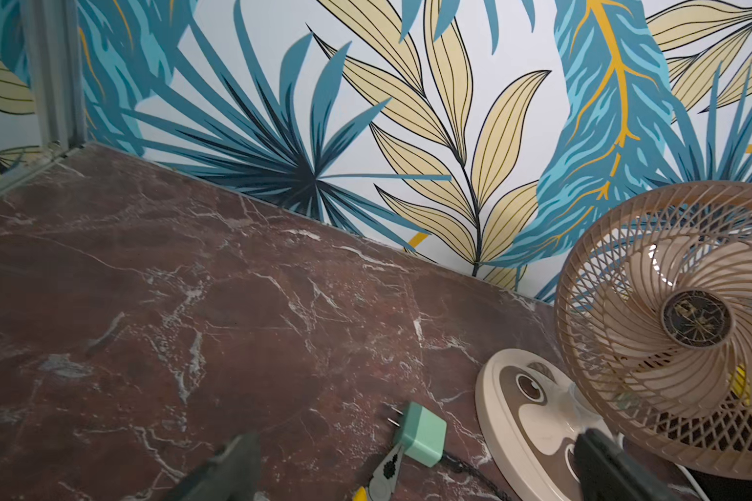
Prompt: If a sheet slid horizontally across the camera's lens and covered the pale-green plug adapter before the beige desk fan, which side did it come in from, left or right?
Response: Left.

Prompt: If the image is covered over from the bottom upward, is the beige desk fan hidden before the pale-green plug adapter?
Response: No.

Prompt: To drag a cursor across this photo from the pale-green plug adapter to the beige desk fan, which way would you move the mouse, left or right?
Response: Right.

